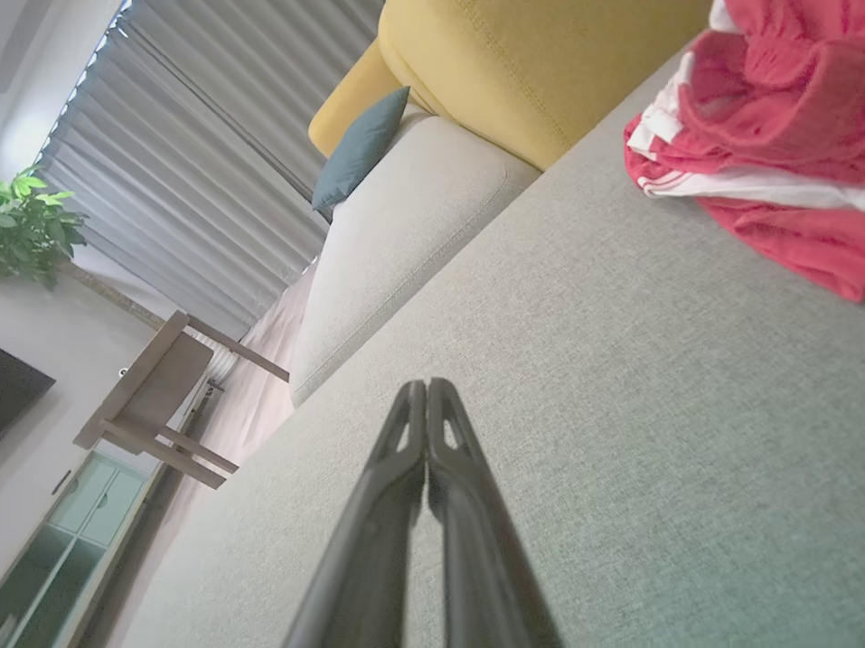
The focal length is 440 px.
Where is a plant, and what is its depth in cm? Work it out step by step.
Pixel: (15, 224)
Edges: (16, 277), (19, 173)
Size in the image = √((19 - 16)² + (277 - 173)²) = 104 px
Physical size ≈ 71.0 cm
Distance from the camera = focal length · physical size / size in the image = 440 · 71.0 / 104 = 300.4 cm
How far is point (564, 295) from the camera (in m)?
0.270
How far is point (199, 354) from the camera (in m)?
1.286
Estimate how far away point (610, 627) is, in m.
0.159
